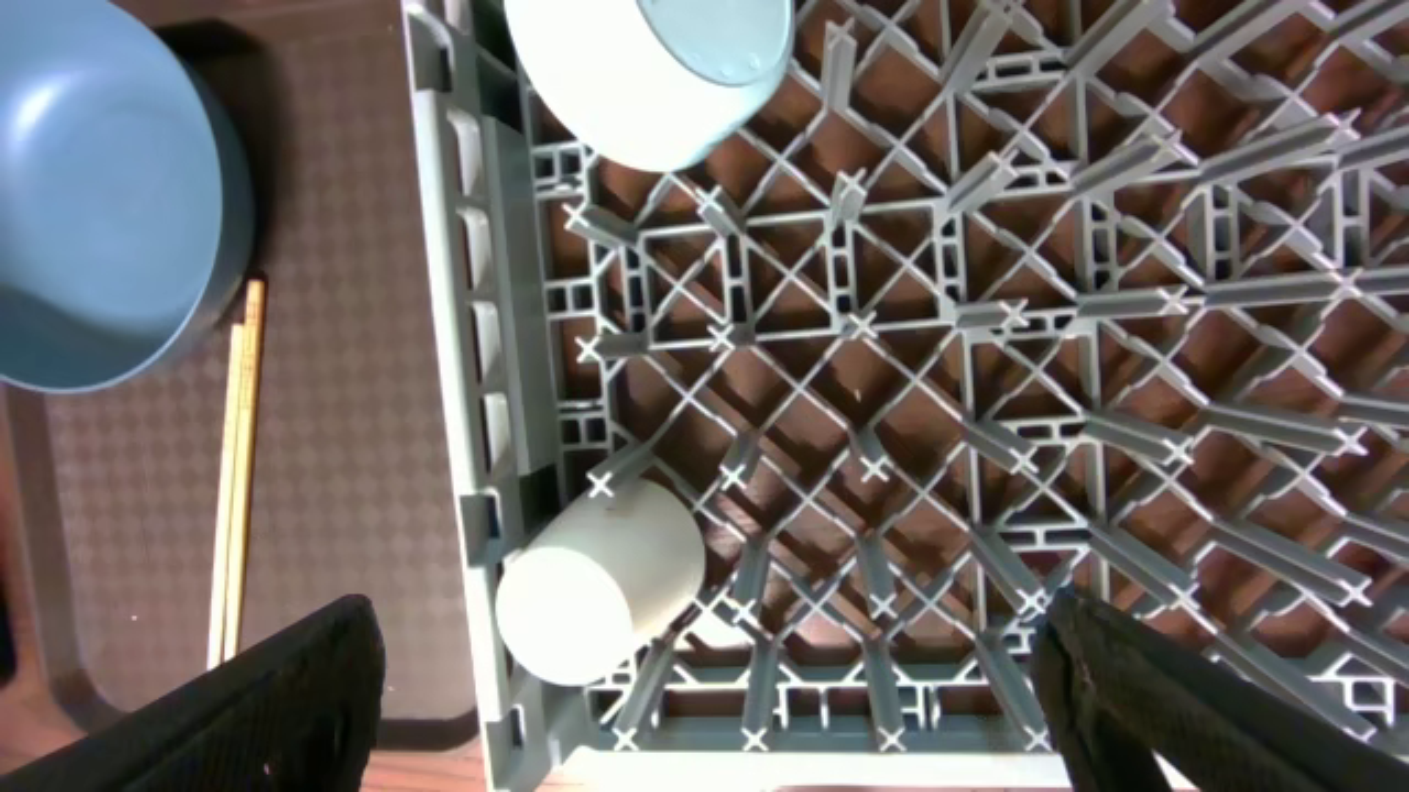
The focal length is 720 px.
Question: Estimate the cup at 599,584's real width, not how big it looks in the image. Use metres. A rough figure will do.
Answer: I'd put it at 0.06 metres.

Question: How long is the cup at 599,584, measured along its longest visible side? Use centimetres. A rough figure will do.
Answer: I make the cup at 599,584 about 10 centimetres.

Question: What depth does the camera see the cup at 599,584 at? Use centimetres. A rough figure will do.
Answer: It's about 28 centimetres away.

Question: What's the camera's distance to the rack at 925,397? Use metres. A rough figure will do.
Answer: That's 0.34 metres.

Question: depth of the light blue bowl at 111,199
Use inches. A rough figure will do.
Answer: Somewhere near 16 inches.

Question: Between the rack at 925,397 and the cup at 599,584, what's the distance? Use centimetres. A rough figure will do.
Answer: That's roughly 18 centimetres.

